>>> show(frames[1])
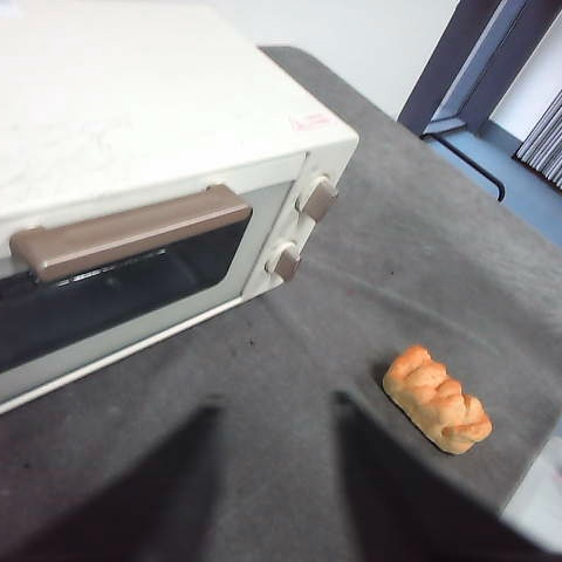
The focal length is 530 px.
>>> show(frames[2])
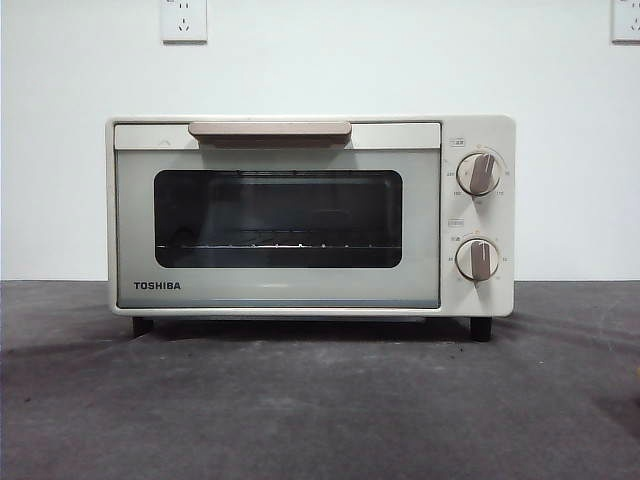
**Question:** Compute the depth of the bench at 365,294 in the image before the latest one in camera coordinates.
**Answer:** 624 millimetres

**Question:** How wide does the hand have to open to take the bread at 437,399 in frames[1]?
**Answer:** 59 millimetres

